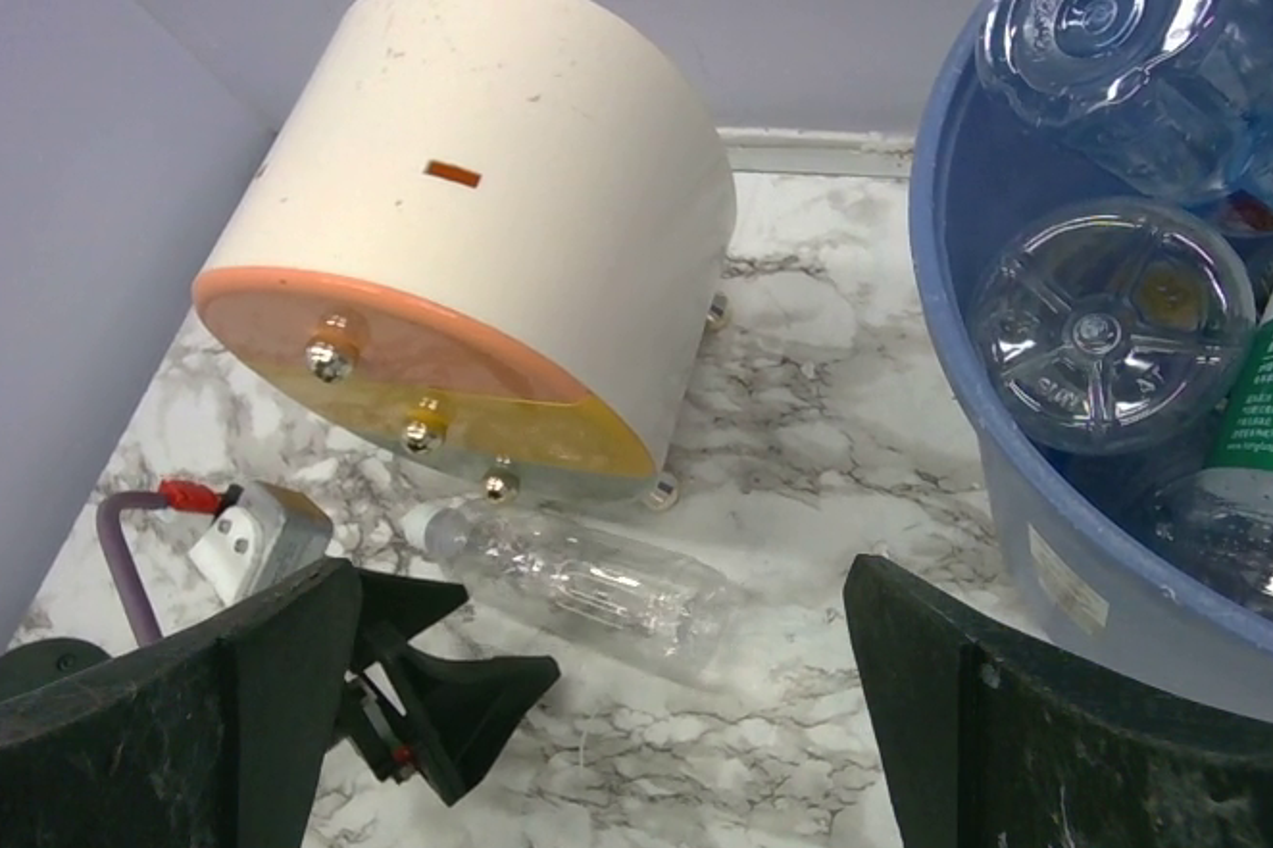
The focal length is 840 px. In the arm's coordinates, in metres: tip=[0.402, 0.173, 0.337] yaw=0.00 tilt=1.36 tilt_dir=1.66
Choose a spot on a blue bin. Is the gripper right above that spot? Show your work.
Blue bin: pixel (1248, 654)
Spot straight below the gripper: (858, 767)
Offset right in the picture ≈ 0.108 m
Offset up in the picture ≈ -0.014 m (measured parallel to the ground, though from here the point appears above the landing spot)
Picture right, in the arm's axes = (cos(yaw), sin(yaw)) = (cos(0.00), sin(0.00)) = (1.000, 0.000)
Picture up, in the arm's axes = (-sin(yaw), cos(yaw)) = (0.000, 1.000)
Move = offset right × picture right + offset up × picture up = 0.108 × (1.000, 0.000) + (-0.014) × (0.000, 1.000) = (0.108, -0.014) m
Target = tip + move = (0.402, 0.173) + (0.108, -0.014) = (0.510, 0.159) m
Length of the move = √(0.108² + (-0.014)²) = 0.109 m
Lined up (within 0.02 m)? 0.109 ≥ 0.02, so no
